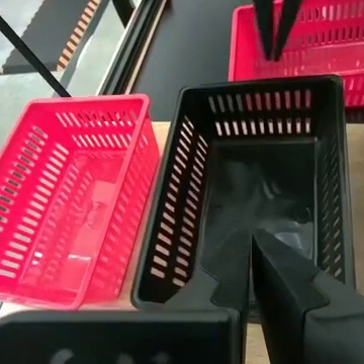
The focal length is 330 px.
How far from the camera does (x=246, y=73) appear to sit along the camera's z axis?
1.041 feet

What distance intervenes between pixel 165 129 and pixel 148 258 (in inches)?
5.34

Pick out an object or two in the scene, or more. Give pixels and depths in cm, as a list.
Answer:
- red basket (50,197): 29.0 cm

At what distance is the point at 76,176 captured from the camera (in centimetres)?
30.4

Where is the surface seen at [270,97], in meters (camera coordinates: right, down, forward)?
(0.064, -0.061, 0.232)

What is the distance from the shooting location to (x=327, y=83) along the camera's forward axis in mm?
208

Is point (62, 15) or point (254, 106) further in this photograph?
point (62, 15)

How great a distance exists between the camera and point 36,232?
0.28 m

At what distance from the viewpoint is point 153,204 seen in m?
0.21

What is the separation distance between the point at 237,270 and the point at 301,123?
19.7cm

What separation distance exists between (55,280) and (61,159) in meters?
0.10

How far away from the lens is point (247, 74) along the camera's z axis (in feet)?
1.04

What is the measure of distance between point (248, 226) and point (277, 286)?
16.4 cm

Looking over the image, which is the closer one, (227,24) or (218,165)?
(218,165)

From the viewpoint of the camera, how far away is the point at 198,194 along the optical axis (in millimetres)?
254

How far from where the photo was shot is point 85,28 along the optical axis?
6.976 ft

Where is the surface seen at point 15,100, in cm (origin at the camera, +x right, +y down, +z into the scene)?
(-94.6, -46.7, 199.4)

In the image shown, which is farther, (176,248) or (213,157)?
(213,157)
